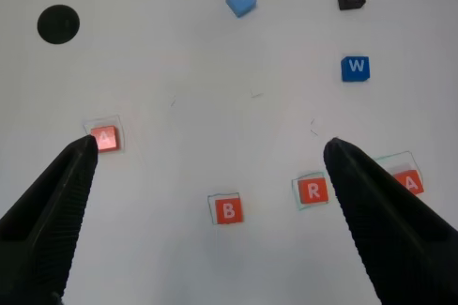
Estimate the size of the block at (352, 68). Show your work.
Actual span ≈ 3.5 cm
Edges: (342, 68), (369, 68)
Span in pixels = 369 − 342 = 27 px
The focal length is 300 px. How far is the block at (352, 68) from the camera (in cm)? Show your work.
Distance from the camera = focal length × actual span / span in pixels = 300 × 3.5 / 27 = 38.9 cm
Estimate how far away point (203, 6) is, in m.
0.419
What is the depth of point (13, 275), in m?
0.067
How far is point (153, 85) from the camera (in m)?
0.405
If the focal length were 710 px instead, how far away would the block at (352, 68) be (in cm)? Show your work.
Distance from the camera = focal length × actual span / span in pixels = 710 × 3.5 / 27 = 92.0 cm
